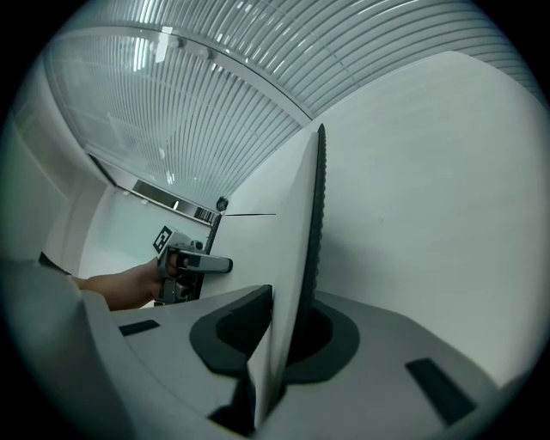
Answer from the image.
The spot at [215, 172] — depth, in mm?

599 mm

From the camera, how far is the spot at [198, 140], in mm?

441 mm

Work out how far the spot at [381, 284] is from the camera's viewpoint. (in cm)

9.0 cm

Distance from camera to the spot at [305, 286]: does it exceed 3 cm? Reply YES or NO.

YES

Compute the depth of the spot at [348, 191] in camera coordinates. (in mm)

155 mm

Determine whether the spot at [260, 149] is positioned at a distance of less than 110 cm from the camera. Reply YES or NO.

YES

